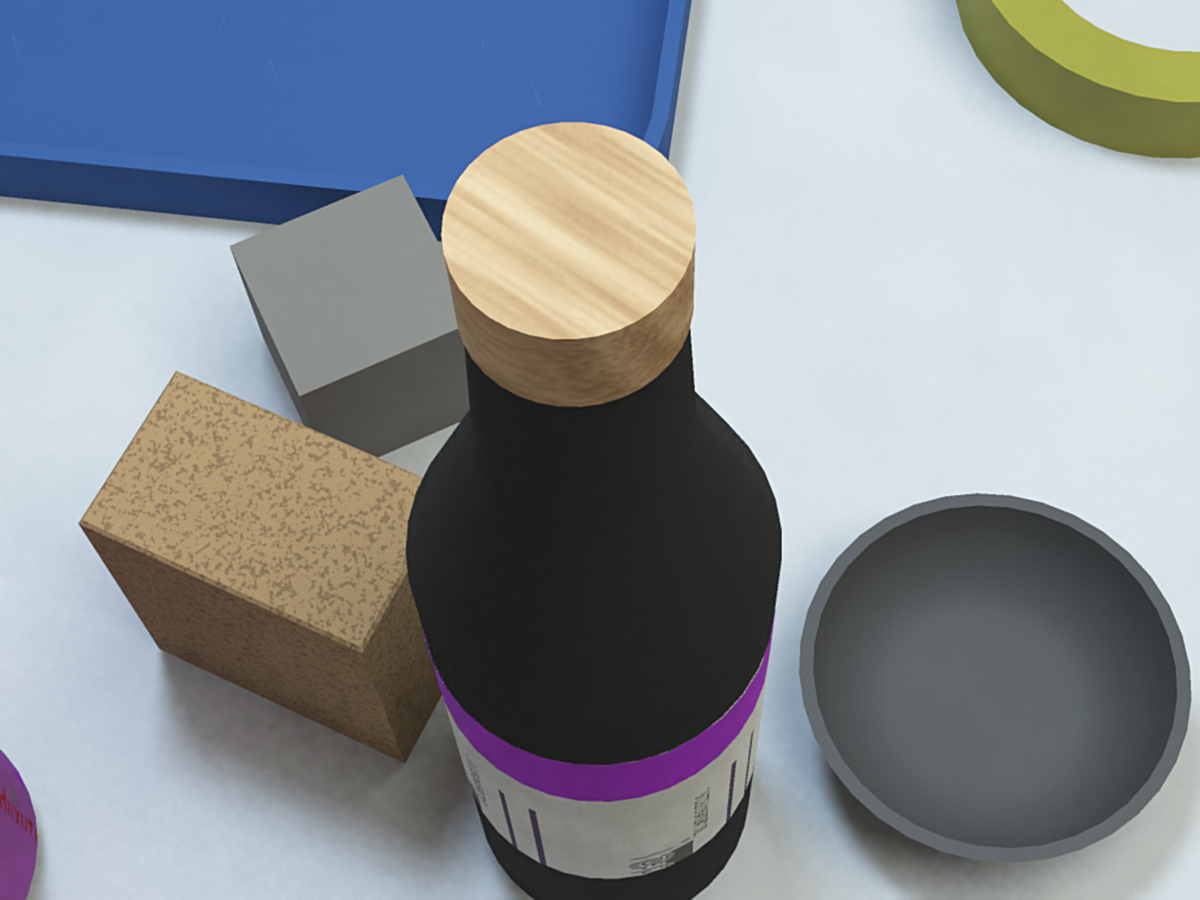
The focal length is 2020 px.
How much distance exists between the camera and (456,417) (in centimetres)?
48.4

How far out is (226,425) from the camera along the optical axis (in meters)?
0.406

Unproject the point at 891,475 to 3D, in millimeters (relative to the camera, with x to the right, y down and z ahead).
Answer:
(69, 6, 477)

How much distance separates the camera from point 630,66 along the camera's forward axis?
52.7 cm

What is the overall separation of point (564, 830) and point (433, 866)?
0.262 ft

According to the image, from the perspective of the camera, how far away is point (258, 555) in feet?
1.291

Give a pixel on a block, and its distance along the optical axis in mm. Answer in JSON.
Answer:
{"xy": [360, 319], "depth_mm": 450}

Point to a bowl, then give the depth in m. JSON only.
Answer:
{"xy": [995, 677], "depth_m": 0.450}

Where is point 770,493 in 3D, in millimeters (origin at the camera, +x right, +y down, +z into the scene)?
(27, 7, 321)

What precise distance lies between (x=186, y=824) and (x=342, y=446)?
0.101 m

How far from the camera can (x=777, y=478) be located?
477mm

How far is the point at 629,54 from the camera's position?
0.528 meters

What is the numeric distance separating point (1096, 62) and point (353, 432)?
203 millimetres

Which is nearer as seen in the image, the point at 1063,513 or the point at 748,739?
the point at 748,739

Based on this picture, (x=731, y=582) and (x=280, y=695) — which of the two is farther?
(x=280, y=695)

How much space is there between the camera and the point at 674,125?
522mm

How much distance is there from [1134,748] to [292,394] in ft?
0.675

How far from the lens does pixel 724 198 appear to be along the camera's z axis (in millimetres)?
512
